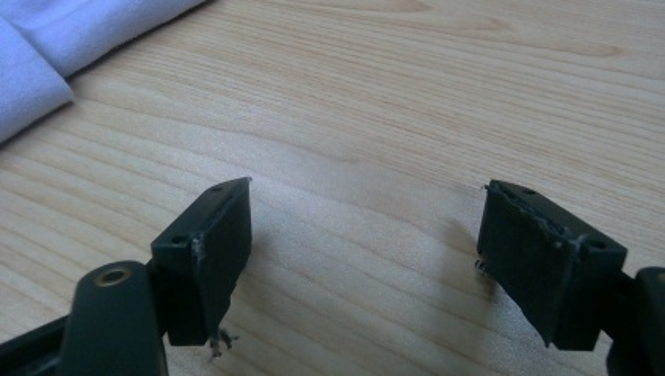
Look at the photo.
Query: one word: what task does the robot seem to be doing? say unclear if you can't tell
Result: unclear
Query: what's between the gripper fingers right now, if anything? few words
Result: nothing, gripper is empty
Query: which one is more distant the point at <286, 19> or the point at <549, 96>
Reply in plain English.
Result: The point at <286, 19>, I'd say.
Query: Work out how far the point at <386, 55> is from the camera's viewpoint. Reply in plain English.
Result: 14.6 cm.
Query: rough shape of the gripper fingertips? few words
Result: blocky, angular wedges
